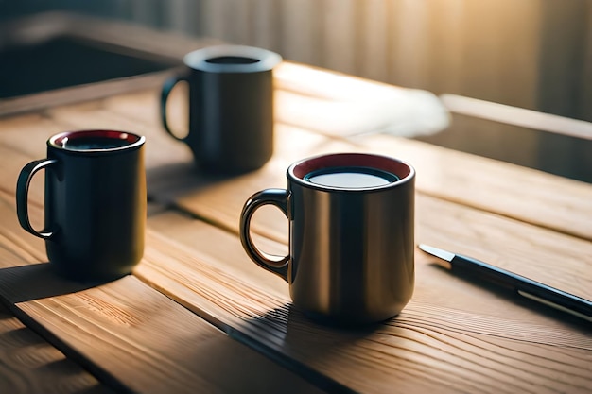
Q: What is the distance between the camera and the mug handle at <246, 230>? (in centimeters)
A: 84.8 cm
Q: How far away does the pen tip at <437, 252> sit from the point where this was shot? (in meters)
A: 0.928 m
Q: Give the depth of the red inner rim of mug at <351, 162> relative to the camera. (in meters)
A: 0.865 m
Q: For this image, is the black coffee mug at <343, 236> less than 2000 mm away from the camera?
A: yes
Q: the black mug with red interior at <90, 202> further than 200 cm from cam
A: no
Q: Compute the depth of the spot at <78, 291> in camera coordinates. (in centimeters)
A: 88.2 cm
